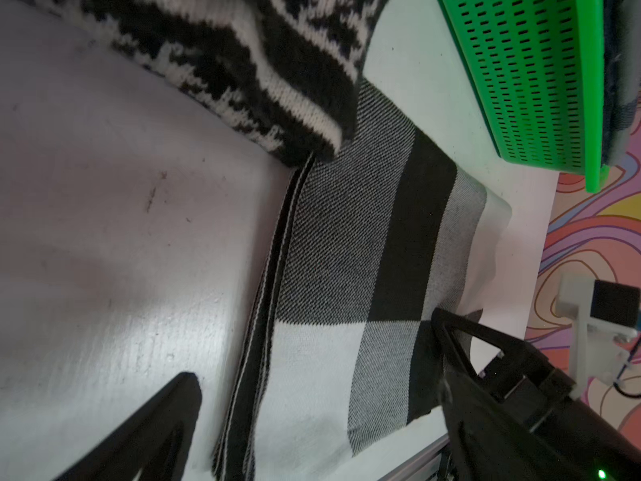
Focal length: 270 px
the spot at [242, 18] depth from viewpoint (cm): 8.4
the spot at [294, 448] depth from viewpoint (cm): 18.5
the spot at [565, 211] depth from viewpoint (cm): 62.6
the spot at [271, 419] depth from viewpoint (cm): 16.9
